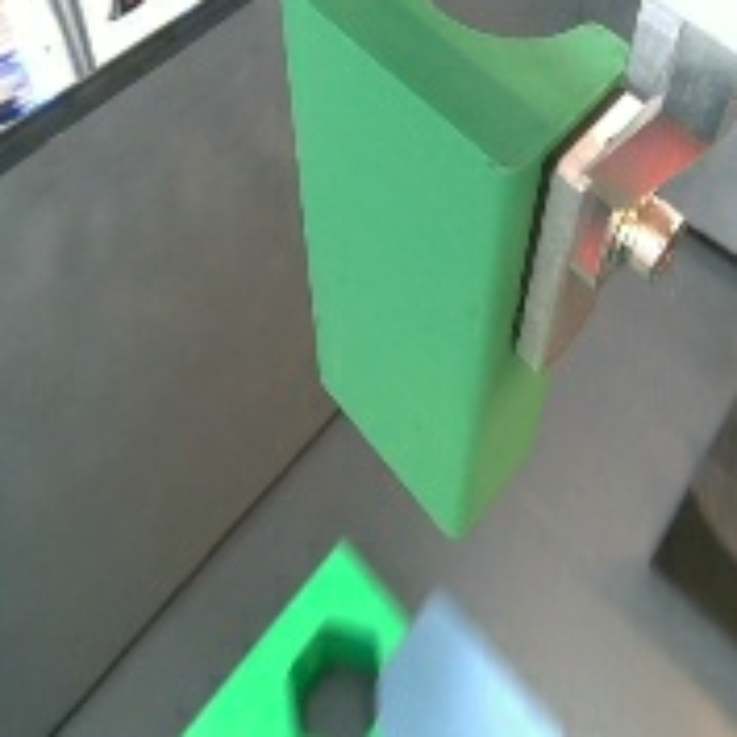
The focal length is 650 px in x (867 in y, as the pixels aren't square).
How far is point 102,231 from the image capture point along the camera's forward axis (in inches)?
15.22

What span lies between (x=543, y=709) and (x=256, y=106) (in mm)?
336

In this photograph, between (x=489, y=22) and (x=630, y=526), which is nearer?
(x=630, y=526)

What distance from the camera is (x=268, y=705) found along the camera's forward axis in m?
0.338

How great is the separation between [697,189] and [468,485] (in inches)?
18.30

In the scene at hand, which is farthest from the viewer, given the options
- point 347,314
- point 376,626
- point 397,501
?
point 397,501

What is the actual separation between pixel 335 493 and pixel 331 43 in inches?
13.37

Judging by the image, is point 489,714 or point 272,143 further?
point 272,143

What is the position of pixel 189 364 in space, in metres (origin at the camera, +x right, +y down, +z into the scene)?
(-0.112, -0.002, 0.414)

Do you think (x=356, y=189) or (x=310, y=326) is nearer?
(x=356, y=189)

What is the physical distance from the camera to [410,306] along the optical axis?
147mm

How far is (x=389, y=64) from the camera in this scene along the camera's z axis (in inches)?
4.66

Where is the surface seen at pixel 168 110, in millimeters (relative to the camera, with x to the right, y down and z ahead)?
(-123, -120, 404)

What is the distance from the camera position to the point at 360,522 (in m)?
0.438

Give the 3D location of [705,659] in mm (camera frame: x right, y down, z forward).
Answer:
(205, 133, 388)

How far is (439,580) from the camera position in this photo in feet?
1.369

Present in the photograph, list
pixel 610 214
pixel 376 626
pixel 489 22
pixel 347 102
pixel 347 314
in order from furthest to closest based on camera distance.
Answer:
pixel 489 22, pixel 376 626, pixel 347 314, pixel 347 102, pixel 610 214

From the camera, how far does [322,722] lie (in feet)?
1.239

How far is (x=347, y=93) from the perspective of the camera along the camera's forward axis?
13.0 centimetres

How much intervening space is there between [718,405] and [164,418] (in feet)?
1.274

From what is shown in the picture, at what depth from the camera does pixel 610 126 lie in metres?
0.112

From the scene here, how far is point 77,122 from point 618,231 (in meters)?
0.354

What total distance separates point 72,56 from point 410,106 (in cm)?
49.5
